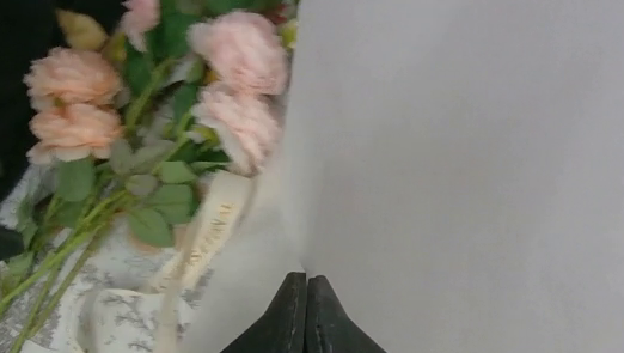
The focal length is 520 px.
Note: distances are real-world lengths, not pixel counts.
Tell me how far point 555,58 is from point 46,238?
0.432 metres

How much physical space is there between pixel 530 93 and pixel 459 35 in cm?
6.4

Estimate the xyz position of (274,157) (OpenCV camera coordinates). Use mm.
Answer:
(-30, -15, 418)

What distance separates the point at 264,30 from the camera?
1.253ft

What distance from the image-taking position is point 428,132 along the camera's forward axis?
353mm

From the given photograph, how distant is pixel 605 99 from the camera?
1.192 ft

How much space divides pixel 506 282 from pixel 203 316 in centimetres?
22.9

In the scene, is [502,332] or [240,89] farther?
[240,89]

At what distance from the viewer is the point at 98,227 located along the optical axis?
0.424m

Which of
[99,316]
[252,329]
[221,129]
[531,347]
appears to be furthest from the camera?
[99,316]

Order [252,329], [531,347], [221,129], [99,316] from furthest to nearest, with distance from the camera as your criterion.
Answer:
[99,316] > [221,129] > [531,347] > [252,329]

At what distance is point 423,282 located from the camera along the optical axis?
0.348 metres

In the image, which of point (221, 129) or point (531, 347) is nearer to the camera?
point (531, 347)

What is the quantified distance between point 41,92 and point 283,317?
1.309 feet

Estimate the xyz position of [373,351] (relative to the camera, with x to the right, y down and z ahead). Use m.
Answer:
(0.011, 0.030, 0.087)

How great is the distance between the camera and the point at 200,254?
418 millimetres

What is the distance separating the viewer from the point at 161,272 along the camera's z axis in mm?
421

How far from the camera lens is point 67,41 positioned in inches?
18.63

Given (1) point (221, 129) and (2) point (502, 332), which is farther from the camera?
(1) point (221, 129)

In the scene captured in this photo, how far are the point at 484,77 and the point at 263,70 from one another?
0.505 feet

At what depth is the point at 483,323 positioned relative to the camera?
346mm

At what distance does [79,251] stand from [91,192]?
0.185ft

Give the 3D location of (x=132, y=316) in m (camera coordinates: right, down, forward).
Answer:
(-0.148, 0.115, 0.416)
